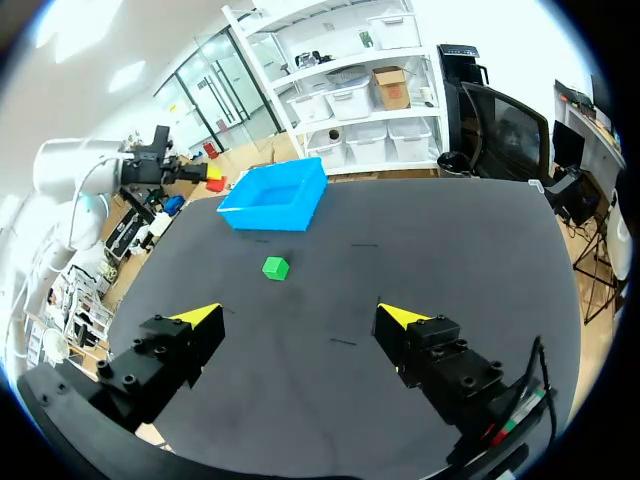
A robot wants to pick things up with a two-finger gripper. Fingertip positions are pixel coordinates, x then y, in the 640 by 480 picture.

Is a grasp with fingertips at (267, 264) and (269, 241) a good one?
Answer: No

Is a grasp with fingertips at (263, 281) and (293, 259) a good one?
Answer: Yes

